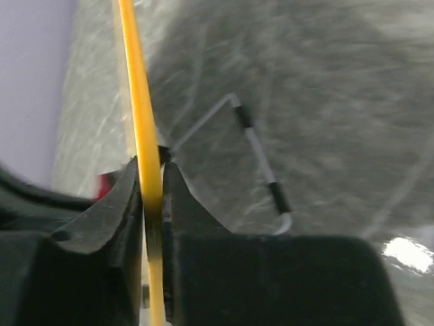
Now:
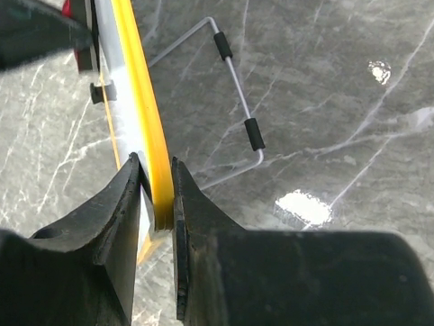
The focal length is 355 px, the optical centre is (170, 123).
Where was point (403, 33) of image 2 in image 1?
[410, 143]
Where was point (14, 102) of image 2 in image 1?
[86, 147]
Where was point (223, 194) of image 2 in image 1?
hidden
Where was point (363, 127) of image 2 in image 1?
[372, 233]
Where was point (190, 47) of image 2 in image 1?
[220, 123]
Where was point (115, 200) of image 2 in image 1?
on the gripper
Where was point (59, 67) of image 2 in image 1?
[119, 122]
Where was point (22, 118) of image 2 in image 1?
[92, 162]
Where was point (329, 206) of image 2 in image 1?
hidden
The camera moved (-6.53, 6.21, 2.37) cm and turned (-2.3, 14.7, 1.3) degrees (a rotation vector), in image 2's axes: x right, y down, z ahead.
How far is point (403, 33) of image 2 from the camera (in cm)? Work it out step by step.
In image 1: (410, 143)
Lens distortion: small
Without the rotation = (410, 143) rotated by (2.3, -14.7, -1.3) degrees = (295, 123)
Shift in x = 295 - 403 = -108 px
Pixels from centre = 295 - 170 = 125 px
Depth = (focal length · move right - pixels from centre · move ahead) / shift = (355 · (-6.53) - 125 · 2.37) / (-108) = (-2318.15 - 296.25) / (-108) = -2614.4 / (-108) = 24.2 cm
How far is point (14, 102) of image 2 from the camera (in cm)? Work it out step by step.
In image 1: (86, 147)
Lens distortion: small
Without the rotation = (86, 147) rotated by (2.3, -14.7, -1.3) degrees = (-18, 138)
Shift in y = 138 - 102 = 36 px
Pixels from centre = 138 - 123 = 15 px
Depth = (focal length · move down - pixels from centre · move ahead) / shift = (355 · 6.21 - 15 · 2.37) / 36 = (2204.55 - 35.55) / 36 = 2169 / 36 = 60.2 cm
